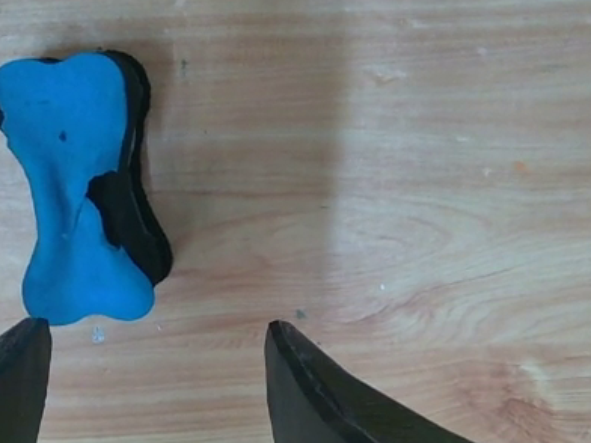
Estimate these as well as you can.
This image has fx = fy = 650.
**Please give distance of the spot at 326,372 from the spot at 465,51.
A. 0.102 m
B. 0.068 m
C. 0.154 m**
A. 0.102 m

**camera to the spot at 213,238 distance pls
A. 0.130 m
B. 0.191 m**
B. 0.191 m

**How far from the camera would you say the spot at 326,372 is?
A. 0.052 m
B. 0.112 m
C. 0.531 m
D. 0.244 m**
B. 0.112 m

